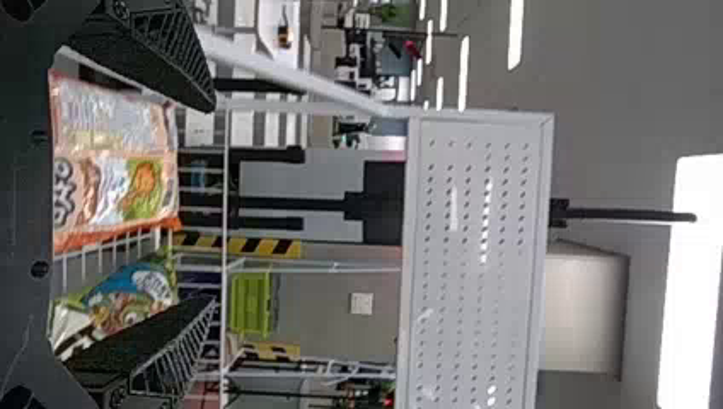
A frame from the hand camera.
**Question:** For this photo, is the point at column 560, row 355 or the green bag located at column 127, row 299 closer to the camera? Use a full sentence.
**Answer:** Comparing the point at column 560, row 355 with the green bag located at column 127, row 299, the nearer to the camera is the green bag located at column 127, row 299.

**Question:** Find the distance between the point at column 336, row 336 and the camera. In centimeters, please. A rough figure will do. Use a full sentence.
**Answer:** Measured from the camera, the point at column 336, row 336 is 221 centimeters away.

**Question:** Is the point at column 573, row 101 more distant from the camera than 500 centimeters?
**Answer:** No.

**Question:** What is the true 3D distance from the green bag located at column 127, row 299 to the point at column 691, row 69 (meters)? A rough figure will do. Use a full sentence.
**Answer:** The green bag located at column 127, row 299 and the point at column 691, row 69 sit about 2.55 meters from each other.

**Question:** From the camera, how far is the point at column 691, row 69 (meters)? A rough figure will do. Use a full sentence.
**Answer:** The camera is separated from the point at column 691, row 69 by 1.86 meters.

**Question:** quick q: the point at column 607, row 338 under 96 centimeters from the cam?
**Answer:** No.

